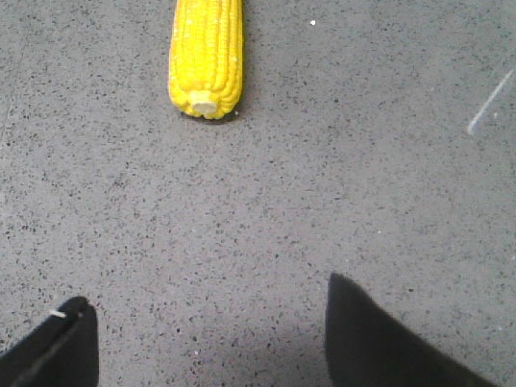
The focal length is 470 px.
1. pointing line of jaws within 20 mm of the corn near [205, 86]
No
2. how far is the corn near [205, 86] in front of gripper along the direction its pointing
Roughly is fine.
Measured along the approach axis, the fingertips are short of the corn near [205, 86] by 8 in.
